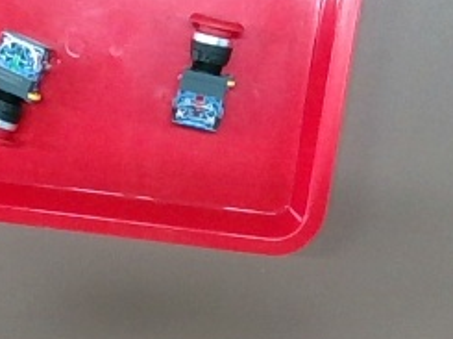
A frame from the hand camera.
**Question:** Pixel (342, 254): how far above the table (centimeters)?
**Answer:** 0

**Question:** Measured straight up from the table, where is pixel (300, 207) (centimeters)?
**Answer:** 2

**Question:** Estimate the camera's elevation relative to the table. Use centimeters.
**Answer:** 54

